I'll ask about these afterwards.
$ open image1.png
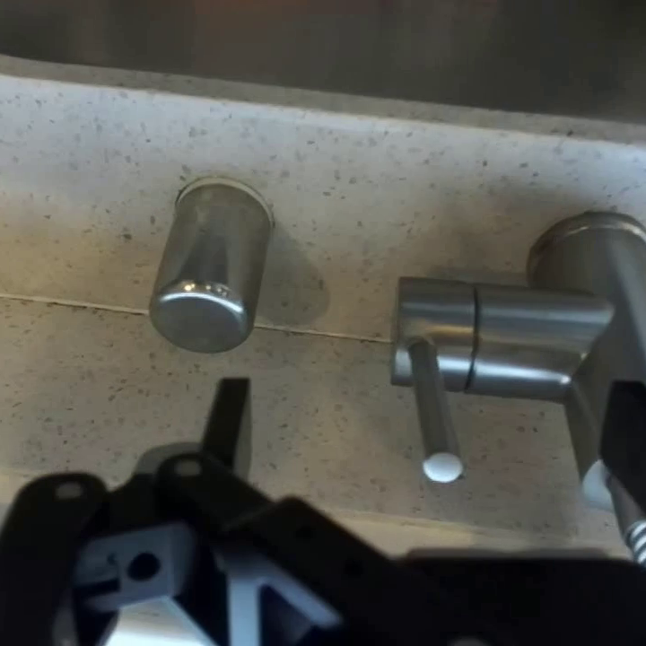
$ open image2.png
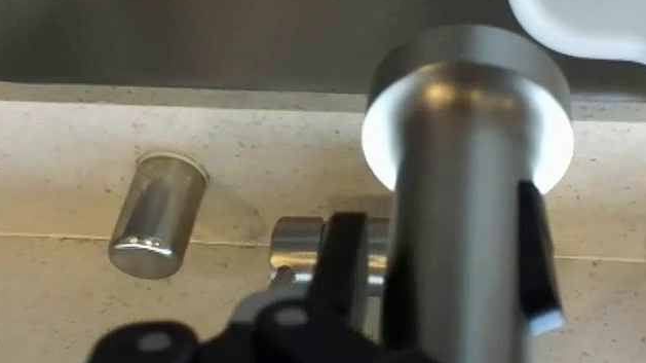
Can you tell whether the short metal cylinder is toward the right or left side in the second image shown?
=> left
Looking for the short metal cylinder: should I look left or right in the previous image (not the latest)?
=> left
